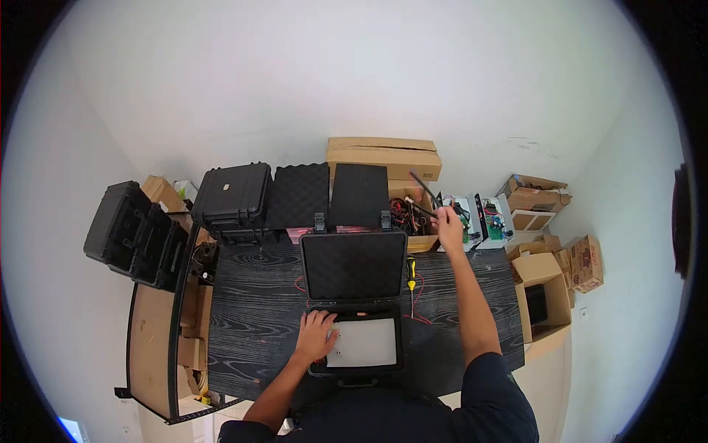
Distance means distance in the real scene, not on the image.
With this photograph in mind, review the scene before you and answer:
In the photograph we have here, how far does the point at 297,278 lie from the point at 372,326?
0.312m

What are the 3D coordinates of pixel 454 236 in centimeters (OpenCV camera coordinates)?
(27.8, 3.8, 52.7)

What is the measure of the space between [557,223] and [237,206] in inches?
95.50

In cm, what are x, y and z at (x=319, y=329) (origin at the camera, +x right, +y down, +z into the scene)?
(-6.9, 29.9, 57.1)

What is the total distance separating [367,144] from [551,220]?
5.907ft

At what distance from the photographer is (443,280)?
76.0 cm

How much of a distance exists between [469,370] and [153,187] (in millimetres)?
1682

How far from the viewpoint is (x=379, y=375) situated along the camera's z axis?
53.3cm

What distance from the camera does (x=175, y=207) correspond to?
1.237m

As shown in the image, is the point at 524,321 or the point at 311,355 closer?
the point at 311,355

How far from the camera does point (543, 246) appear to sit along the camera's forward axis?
1332mm

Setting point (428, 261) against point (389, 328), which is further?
point (428, 261)

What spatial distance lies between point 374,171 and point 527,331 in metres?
0.905

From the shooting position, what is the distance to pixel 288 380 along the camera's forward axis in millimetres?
442

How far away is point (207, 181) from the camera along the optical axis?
0.693 m

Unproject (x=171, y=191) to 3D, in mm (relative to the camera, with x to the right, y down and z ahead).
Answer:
(-1155, -199, 1169)

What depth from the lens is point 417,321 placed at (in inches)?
26.43

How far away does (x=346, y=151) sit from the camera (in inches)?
41.74

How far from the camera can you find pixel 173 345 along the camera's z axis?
0.531 metres

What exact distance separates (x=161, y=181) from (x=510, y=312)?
1942mm

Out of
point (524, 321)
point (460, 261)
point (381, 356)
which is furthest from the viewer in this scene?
point (524, 321)

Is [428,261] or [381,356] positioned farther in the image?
[428,261]

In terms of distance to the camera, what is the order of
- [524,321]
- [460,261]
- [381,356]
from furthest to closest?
[524,321] > [381,356] > [460,261]
